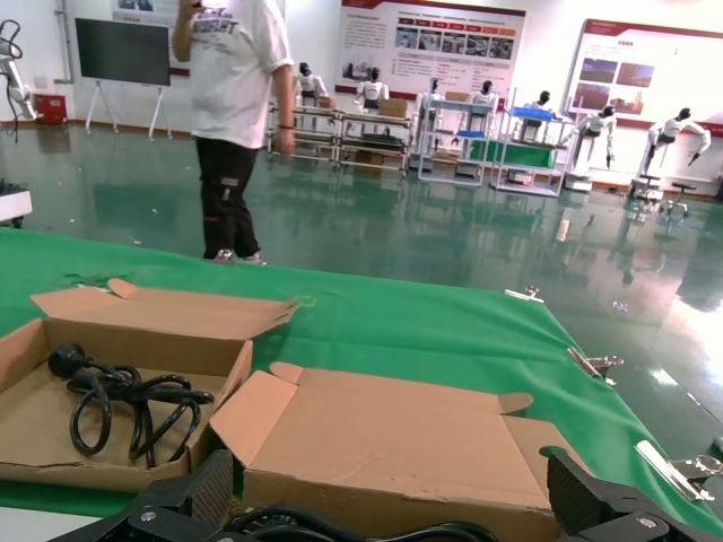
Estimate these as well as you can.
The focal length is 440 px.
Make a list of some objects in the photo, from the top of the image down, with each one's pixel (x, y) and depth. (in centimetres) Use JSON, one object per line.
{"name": "red white wall poster", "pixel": [411, 43], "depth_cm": 627.0}
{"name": "black display screen", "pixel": [136, 53], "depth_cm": 620.8}
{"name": "red white wall poster", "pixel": [650, 73], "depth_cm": 591.0}
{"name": "humanoid robot", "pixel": [308, 86], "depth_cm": 636.9}
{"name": "humanoid robot", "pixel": [371, 92], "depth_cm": 625.7}
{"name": "humanoid robot", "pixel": [423, 101], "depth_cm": 614.5}
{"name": "red box", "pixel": [51, 108], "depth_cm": 628.5}
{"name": "humanoid robot", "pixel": [588, 129], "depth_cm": 588.0}
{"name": "metal shelf rack", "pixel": [325, 145], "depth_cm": 645.6}
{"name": "metal shelf rack", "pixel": [400, 149], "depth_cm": 638.3}
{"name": "humanoid robot", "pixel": [647, 185], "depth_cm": 608.9}
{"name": "black stool", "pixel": [668, 208], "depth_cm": 617.2}
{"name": "open cardboard box", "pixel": [206, 339], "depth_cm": 50.4}
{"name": "metal binder clip", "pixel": [595, 367], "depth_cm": 62.5}
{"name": "black coiled power cable", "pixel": [92, 379], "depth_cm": 41.9}
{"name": "open cardboard box", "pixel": [369, 455], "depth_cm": 37.3}
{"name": "metal binder clip", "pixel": [688, 477], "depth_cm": 44.1}

